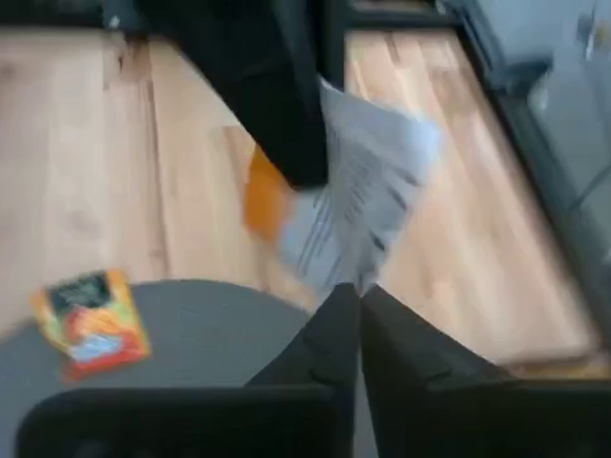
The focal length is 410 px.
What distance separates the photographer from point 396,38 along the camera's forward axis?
515mm

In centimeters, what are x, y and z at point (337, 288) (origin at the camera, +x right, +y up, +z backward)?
(0.8, -1.4, -10.0)

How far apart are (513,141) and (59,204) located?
0.476 m

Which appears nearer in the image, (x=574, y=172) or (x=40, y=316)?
(x=40, y=316)

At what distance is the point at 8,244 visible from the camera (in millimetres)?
330

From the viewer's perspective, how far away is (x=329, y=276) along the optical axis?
0.119m

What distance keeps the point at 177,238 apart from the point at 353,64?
289 millimetres

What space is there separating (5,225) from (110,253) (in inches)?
3.29

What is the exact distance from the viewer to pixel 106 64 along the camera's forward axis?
0.416 m

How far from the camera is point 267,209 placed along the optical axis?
0.138 meters

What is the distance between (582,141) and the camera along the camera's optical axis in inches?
67.46

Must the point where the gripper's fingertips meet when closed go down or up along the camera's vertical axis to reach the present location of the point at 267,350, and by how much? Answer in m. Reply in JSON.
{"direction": "down", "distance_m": 0.079}

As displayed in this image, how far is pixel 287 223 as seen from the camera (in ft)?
0.433

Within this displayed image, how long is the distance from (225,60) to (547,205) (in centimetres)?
43.6

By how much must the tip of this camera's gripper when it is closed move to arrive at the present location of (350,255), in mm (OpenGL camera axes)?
(-2, 12, -2)

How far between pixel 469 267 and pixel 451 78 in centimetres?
25.0

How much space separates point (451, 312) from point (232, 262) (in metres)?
0.206

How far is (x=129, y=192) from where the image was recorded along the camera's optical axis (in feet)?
1.203

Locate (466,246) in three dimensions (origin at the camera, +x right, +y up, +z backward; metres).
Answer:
(0.164, -0.017, -0.412)

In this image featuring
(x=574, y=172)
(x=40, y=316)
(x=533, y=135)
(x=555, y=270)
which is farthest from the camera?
(x=574, y=172)

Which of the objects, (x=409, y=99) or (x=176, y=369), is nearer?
(x=176, y=369)

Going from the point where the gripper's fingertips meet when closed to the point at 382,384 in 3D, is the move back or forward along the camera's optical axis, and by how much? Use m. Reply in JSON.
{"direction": "back", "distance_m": 0.027}

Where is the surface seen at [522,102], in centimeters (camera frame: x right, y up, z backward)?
(26.7, 15.6, -49.6)

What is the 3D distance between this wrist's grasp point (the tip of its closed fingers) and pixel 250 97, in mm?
62

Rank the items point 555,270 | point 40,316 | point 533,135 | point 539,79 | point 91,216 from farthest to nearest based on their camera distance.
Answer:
point 539,79
point 533,135
point 555,270
point 91,216
point 40,316

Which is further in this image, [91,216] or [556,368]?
[91,216]

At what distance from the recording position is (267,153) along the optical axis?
119mm
